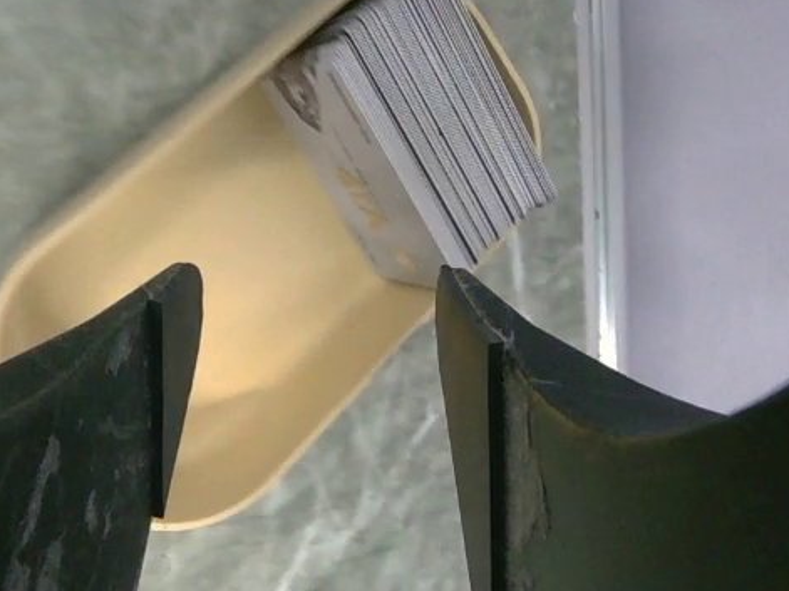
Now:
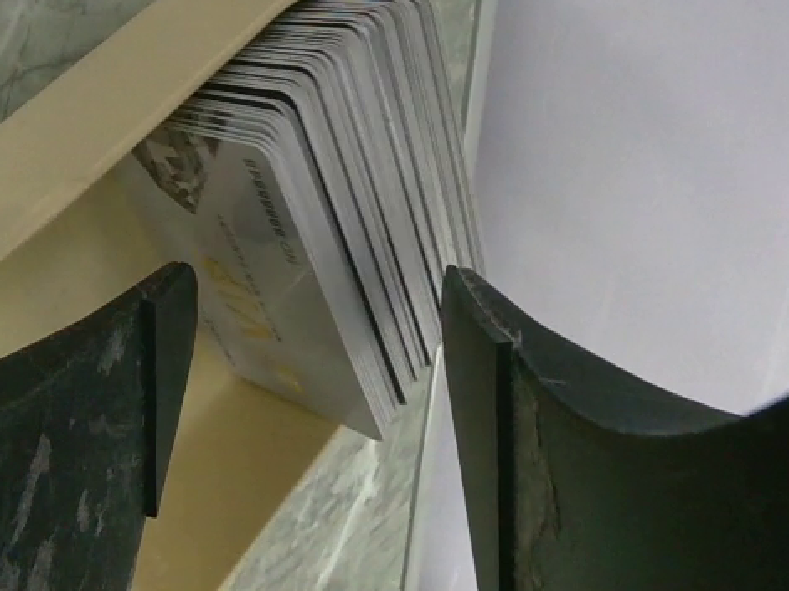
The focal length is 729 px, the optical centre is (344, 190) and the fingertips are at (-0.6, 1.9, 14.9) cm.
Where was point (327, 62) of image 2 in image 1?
[370, 12]
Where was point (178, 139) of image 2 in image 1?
[301, 77]
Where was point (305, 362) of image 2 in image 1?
[411, 241]
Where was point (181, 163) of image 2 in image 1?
[306, 95]
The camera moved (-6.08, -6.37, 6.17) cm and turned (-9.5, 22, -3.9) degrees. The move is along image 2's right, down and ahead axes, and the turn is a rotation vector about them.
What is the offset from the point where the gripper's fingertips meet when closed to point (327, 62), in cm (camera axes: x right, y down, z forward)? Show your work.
Match in image 1: (370, 12)
Lens distortion: small
Without the rotation = (370, 12) rotated by (9.5, -22, 3.9) degrees = (90, -148)
Disparity in x = 90 − 327 = -237 px
Pixels from centre = 90 − 344 = -254 px
Depth = (focal length × move right − pixels from centre × move ahead) / disparity = (729 × (-6.08) − (-254) × 6.17) / (-237) = (-4432.32 − (-1567.18)) / (-237) = -2865.14 / (-237) = 12.1 cm
Right of the camera = (x − centre x) × depth / focal length = (327 − 344) × 12.1 / 729 = -0.3 cm
Down from the camera = (y − centre y) × depth / focal length = (62 − 190) × 12.1 / 729 = -2.1 cm
Offset = (right, down, depth) − fingertips = (-0.3, -2.1, 12.1) − (-0.6, 1.9, 14.9) = (0.3, -4.0, -2.8) cm
Between the fingers? no
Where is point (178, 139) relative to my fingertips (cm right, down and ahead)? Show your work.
Match in image 1: (301, 77)
Lens distortion: small
Without the rotation = (301, 77) rotated by (9.5, -22, 3.9) degrees = (3, -86)
Disparity in y = -86 − 139 = -225 px
Pixels from centre = -86 − 190 = -276 px
Depth = (focal length × move down − pixels from centre × move ahead) / disparity = (729 × (-6.37) − (-276) × 6.17) / (-225) = (-4643.73 − (-1702.92)) / (-225) = -2940.81 / (-225) = 13.1 cm
Right of the camera = (x − centre x) × depth / focal length = (178 − 344) × 13.1 / 729 = -3.0 cm
Down from the camera = (y − centre y) × depth / focal length = (139 − 190) × 13.1 / 729 = -0.9 cm
Offset = (right, down, depth) − fingertips = (-3.0, -0.9, 13.1) − (-0.6, 1.9, 14.9) = (-2.4, -2.8, -1.8) cm
Between the fingers? no
